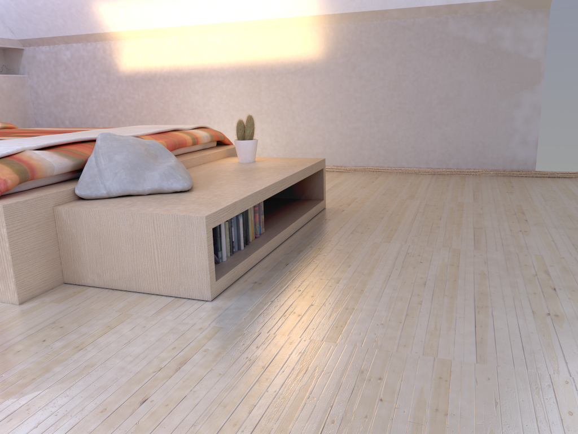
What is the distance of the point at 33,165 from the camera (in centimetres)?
189

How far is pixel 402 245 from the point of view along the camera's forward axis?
2.30m

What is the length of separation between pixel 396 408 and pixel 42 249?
4.55 feet

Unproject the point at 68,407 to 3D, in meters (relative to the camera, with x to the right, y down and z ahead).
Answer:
(-0.51, 0.44, 1.16)

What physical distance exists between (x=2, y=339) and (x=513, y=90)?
374 cm

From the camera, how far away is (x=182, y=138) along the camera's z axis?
2883 mm

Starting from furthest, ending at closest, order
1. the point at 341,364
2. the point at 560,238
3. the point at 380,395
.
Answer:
the point at 560,238 > the point at 341,364 > the point at 380,395

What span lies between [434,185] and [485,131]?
27.5 inches

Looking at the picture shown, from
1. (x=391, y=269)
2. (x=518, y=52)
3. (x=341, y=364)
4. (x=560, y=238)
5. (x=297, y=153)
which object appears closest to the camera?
(x=341, y=364)

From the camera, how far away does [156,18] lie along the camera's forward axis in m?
4.55

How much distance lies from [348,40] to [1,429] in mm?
3801

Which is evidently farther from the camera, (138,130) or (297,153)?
(297,153)

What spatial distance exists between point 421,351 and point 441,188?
2.41m

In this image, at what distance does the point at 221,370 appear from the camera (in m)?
1.30

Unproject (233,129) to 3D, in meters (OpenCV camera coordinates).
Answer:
(-0.52, -0.83, 4.71)

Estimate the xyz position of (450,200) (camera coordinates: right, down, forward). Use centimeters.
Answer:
(103, -10, 319)

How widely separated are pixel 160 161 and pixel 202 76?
8.92 ft

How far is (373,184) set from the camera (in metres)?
3.81

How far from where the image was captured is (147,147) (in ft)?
7.39

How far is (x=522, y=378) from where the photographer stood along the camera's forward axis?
1.23 meters

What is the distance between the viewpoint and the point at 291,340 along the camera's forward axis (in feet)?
4.76

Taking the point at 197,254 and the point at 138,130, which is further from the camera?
the point at 138,130

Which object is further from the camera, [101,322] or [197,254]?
[197,254]
